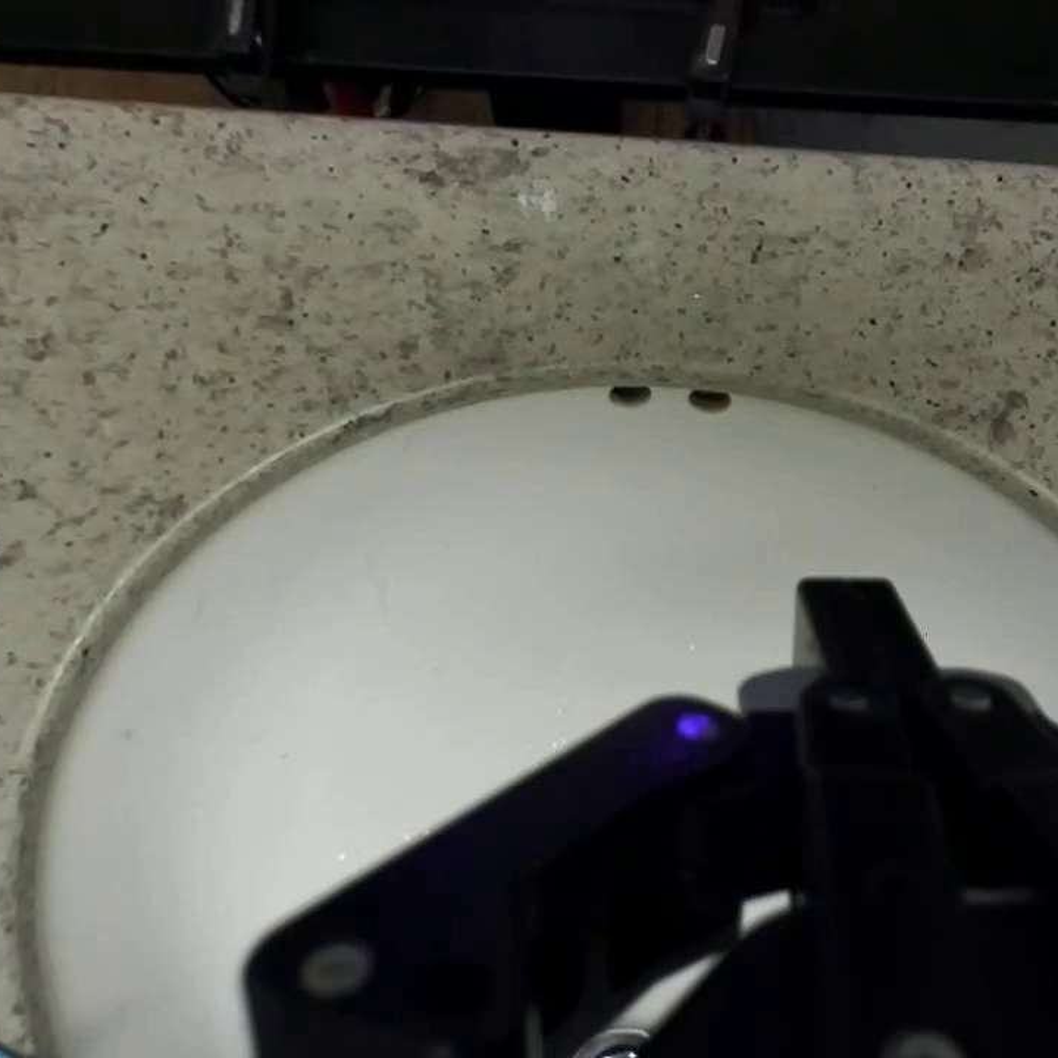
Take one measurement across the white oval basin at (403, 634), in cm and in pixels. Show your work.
Actual size ~ 37.4 cm
Edge pixels: (21, 834), (1027, 479)
Size in pixels = sqrt((1027 - 21)**2 + (834 - 479)**2) = 1067 px
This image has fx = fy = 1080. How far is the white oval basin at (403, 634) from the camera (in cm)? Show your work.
Distance = focal length * actual size / size in pixels = 1080 * 37.4 / 1067 = 37.9 cm
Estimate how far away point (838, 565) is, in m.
0.394
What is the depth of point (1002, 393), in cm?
40.3
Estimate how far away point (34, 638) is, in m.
0.369
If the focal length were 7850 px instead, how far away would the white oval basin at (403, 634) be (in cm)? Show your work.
Distance = focal length * actual size / size in pixels = 7850 * 37.4 / 1067 = 275.2 cm
